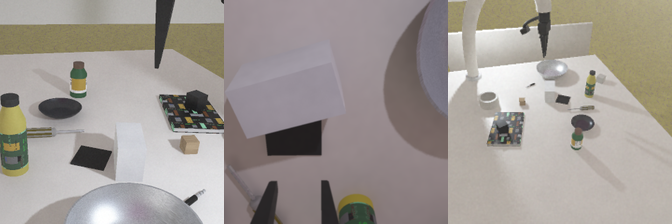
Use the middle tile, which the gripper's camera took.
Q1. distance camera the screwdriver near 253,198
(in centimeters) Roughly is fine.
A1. Approx. 40 cm.

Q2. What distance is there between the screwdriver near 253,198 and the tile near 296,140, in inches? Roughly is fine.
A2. Approx. 4 in.

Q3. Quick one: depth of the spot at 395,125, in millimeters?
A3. Approx. 372 mm.

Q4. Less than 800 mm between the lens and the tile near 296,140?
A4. Yep.

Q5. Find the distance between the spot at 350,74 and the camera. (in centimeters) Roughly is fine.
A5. Approx. 34 cm.

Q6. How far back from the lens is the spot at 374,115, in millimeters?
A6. Approx. 365 mm.

